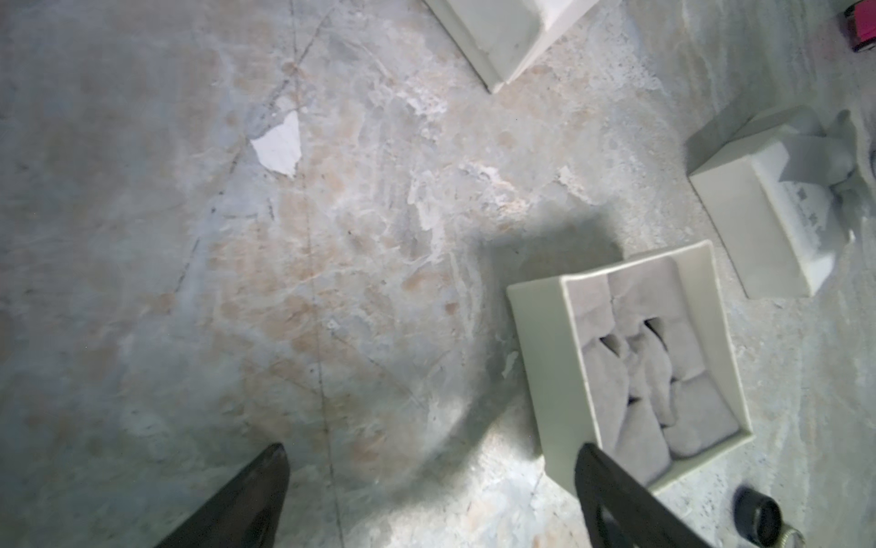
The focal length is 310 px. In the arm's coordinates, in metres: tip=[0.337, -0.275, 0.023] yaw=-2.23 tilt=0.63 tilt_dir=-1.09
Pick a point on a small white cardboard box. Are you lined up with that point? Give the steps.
Small white cardboard box: at (567, 436)
Spot straight below the gripper: (420, 434)
Error right in the image ≈ 0.048 m
Error up in the image ≈ 0.000 m
Image right, in the arm's axes = (cos(yaw), sin(yaw)) = (cos(-2.23), sin(-2.23)) = (-0.612, -0.790)
Image up, in the arm's axes = (-sin(yaw), cos(yaw)) = (0.790, -0.612)
Move = error right * image right + error up * image up = 0.048 * (-0.612, -0.790) + 0.000 * (0.790, -0.612) = (-0.029, -0.038) m
Goal = tip + move = (0.337, -0.275) + (-0.029, -0.038) = (0.308, -0.313) m
Distance to move = sqrt((-0.029)^2 + (-0.038)^2) = 0.048 m
Lined up (within 0.02 m)? 0.048 >= 0.02, so no
